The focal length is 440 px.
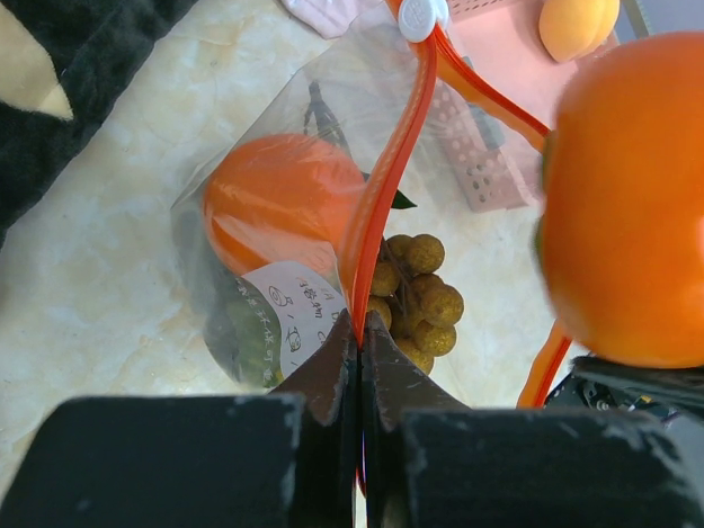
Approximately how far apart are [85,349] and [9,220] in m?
0.10

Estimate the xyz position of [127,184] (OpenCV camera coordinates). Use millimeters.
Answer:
(-164, -58, 322)

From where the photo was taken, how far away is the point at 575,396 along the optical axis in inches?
19.65

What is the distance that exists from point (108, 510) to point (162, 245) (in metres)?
0.33

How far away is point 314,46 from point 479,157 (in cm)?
18.1

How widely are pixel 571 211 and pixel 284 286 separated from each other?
106 millimetres

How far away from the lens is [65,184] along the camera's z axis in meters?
0.30

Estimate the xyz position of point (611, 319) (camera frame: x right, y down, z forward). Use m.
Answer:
(0.059, 0.013, 0.098)

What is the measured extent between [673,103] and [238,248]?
0.15 m

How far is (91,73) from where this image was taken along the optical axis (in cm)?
25.8

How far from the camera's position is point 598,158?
0.311 feet

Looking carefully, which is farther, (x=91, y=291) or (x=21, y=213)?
(x=91, y=291)

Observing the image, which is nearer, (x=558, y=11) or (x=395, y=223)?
(x=395, y=223)

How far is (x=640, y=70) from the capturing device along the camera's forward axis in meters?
0.10

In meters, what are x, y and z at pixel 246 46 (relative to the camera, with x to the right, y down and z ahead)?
(-0.089, -0.183, 0.371)

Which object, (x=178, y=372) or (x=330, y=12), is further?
(x=330, y=12)

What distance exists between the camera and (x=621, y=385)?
122 millimetres

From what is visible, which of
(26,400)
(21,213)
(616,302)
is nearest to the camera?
(616,302)

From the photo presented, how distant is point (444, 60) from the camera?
0.15 metres

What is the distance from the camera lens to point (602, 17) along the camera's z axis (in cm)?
46.4

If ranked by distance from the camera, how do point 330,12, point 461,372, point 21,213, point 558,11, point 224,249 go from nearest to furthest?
point 224,249, point 21,213, point 330,12, point 461,372, point 558,11

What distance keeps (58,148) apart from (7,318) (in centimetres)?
11.9

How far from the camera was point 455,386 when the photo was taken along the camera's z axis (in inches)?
16.92
